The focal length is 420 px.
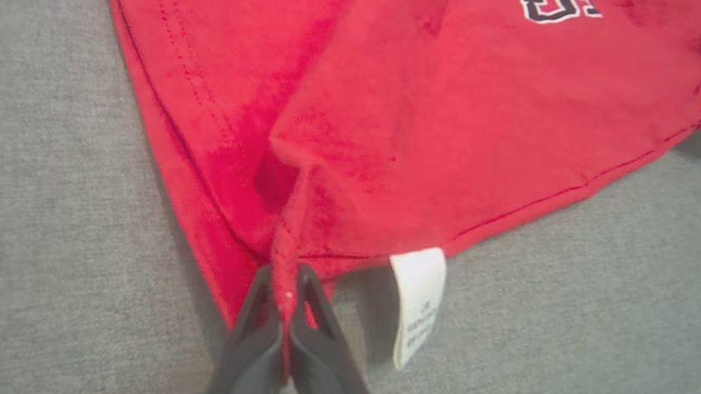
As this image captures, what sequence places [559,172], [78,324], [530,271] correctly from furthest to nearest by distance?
1. [559,172]
2. [530,271]
3. [78,324]

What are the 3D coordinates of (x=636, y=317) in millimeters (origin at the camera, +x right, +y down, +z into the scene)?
(113, 48, 179)

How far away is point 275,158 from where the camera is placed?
126 millimetres

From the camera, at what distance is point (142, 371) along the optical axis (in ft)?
0.32

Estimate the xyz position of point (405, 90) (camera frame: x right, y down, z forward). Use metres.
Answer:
(0.020, -0.039, 0.160)

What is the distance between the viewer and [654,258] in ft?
0.64

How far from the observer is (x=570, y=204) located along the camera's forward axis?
185 millimetres

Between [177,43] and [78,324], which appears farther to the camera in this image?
[177,43]

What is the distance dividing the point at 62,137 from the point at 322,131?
0.251ft

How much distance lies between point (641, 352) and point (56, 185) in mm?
215

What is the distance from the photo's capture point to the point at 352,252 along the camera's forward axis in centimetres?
12.0

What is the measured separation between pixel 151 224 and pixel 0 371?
49 mm

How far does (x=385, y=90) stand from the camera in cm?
14.9

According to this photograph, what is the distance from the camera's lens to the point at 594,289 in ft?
0.57

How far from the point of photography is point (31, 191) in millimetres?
101

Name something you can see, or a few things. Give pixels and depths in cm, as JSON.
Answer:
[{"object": "red jersey", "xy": [471, 93], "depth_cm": 18.3}]

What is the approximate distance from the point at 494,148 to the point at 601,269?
6.5cm

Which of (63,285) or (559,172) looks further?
(559,172)
